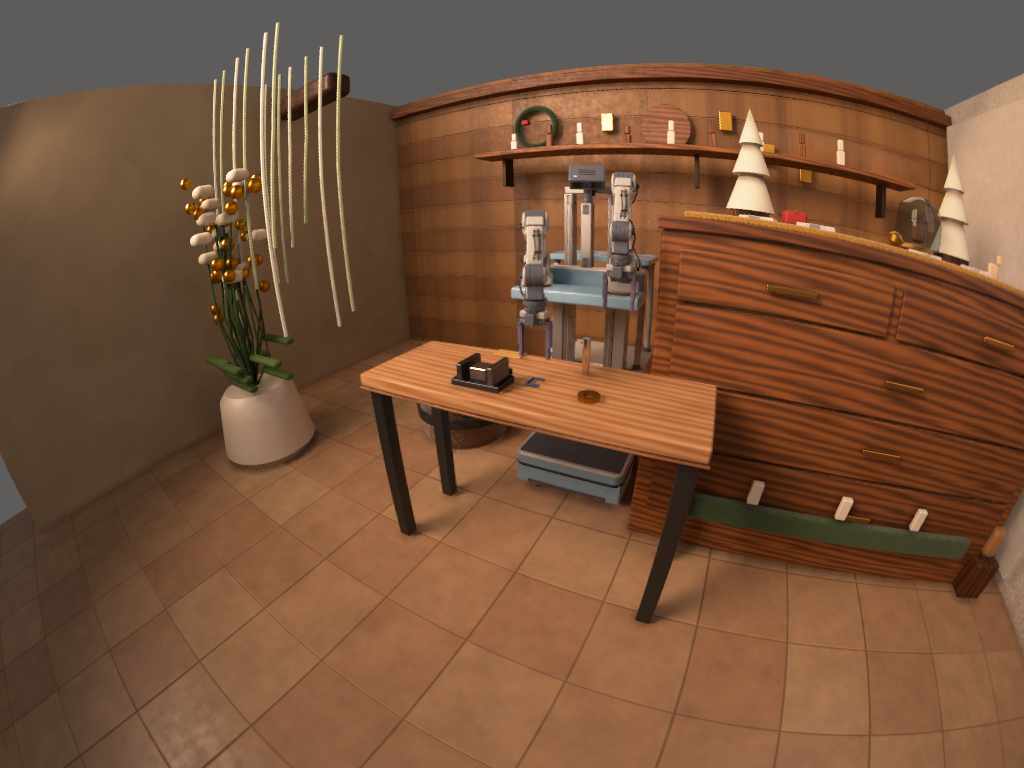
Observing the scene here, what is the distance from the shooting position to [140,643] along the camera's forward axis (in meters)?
0.910

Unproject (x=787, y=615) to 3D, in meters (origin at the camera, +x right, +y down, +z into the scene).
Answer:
(1.086, 0.912, 1.148)

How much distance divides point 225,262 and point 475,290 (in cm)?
242.7

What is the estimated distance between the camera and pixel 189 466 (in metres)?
2.132

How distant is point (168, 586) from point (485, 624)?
59.34 inches

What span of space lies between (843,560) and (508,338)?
3331 mm

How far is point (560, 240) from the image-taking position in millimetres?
3334

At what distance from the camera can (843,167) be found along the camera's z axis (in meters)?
1.683

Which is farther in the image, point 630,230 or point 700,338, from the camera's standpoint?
point 700,338

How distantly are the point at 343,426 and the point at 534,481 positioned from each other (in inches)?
58.39

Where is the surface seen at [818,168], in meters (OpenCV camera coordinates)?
(2.011, -1.414, 1.845)

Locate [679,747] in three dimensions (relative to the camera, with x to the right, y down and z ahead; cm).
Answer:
(50.0, 108.4, 78.3)

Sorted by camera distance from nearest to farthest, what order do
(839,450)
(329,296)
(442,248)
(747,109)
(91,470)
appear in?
(839,450) < (91,470) < (747,109) < (329,296) < (442,248)

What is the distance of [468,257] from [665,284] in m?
2.865

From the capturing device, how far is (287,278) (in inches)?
101.67

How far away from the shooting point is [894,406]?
97.2cm

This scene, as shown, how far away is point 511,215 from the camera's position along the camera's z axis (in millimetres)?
3457

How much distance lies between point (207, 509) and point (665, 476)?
239.2cm

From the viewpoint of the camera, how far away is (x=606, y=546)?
1.647m

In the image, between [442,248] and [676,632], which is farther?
[442,248]

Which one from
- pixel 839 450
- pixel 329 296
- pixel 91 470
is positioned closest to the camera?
pixel 839 450

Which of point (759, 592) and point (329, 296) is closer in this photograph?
point (759, 592)

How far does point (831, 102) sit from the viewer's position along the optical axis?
1.813 metres
